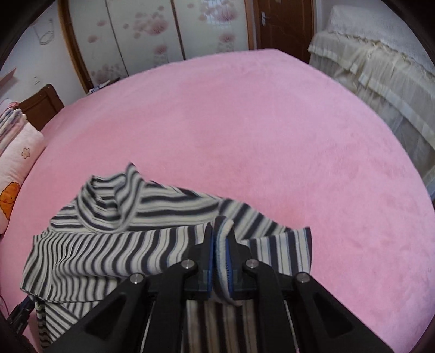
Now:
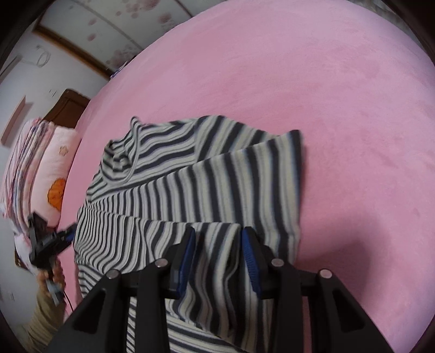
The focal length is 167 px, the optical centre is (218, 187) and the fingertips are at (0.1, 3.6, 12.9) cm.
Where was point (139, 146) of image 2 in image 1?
[138, 202]
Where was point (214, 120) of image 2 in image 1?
[239, 207]
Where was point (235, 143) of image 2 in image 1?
[257, 230]
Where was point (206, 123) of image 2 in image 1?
[231, 207]
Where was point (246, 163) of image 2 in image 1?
[268, 249]
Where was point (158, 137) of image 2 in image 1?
[166, 201]
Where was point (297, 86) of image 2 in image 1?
[300, 183]
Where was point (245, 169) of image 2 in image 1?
[266, 253]
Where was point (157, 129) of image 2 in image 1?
[165, 192]
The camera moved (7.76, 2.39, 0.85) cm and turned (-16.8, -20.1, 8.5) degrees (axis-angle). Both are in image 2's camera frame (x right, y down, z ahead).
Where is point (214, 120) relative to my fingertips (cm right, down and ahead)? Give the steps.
Match in image 1: (239, 207)
Lens distortion: small
With the camera's turn undone = (239, 207) rotated by (16.8, 20.1, -8.5) degrees = (304, 148)
Parallax in x = 304 - 214 = 90 px
Pixels from centre = 304 - 218 = 86 px
Depth = (focal length * move right - pixels from centre * move ahead) / parallax = (167 * 7.76 - 86 * 0.85) / 90 = (1295.92 - 73.1) / 90 = 1222.82 / 90 = 13.6 cm
Right of the camera ~ -0.4 cm
Down from the camera ~ -5.8 cm
Offset = (right, down, depth) - fingertips = (-0.4, -5.8, 13.6) - (0.1, 3.6, 12.9) = (-0.5, -9.4, 0.7) cm
Would the fingertips close on that exact spot? no
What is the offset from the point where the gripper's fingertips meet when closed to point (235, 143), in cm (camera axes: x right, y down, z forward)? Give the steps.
Match in image 1: (257, 230)
Lens distortion: small
With the camera's turn undone = (257, 230) rotated by (16.8, 20.1, -8.5) degrees = (329, 171)
Parallax in x = 329 - 235 = 94 px
Pixels from centre = 329 - 218 = 111 px
Depth = (focal length * move right - pixels from centre * move ahead) / parallax = (167 * 7.76 - 111 * 0.85) / 94 = (1295.92 - 94.35) / 94 = 1201.57 / 94 = 12.8 cm
Right of the camera = (x - centre x) * depth / focal length = (235 - 218) * 12.8 / 167 = 1.3 cm
Down from the camera = (y - centre y) * depth / focal length = (143 - 187) * 12.8 / 167 = -3.4 cm
Offset = (right, down, depth) - fingertips = (1.3, -3.4, 12.8) - (0.1, 3.6, 12.9) = (1.2, -7.0, -0.1) cm
Would the fingertips close on that exact spot? no
